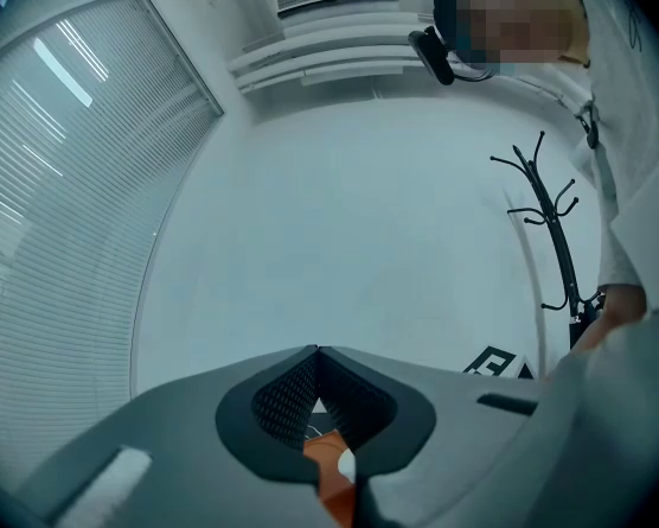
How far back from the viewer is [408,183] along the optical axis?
80.4 centimetres

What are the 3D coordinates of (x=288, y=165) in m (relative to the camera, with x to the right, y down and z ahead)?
(-0.254, -0.622, 1.022)

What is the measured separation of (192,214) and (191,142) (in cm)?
44.0

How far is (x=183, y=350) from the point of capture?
2.413 ft

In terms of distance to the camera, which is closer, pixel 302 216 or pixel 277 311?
pixel 277 311

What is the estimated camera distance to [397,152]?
0.89 metres

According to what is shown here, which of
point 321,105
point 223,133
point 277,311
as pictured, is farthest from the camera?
point 321,105

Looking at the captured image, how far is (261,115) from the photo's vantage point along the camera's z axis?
4.617ft

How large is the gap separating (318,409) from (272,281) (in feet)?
1.80

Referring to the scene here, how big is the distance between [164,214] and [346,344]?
1030mm

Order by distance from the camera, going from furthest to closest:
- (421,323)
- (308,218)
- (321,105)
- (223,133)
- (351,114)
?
1. (321,105)
2. (351,114)
3. (223,133)
4. (308,218)
5. (421,323)

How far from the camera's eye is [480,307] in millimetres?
565

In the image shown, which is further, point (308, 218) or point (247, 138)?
point (247, 138)

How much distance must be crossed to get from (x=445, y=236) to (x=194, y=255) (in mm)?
1267

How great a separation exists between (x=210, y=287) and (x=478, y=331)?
4.058 feet

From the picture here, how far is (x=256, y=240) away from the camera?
2.872 feet

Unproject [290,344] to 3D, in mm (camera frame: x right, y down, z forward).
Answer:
(-153, 326, 674)

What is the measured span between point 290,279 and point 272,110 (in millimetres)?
1758

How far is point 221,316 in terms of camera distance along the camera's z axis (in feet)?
2.55

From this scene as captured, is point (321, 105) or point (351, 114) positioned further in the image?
point (321, 105)

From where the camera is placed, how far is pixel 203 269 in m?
0.89

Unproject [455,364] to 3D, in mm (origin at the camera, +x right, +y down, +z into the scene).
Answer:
(458, 365, 525)

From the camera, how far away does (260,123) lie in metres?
1.34
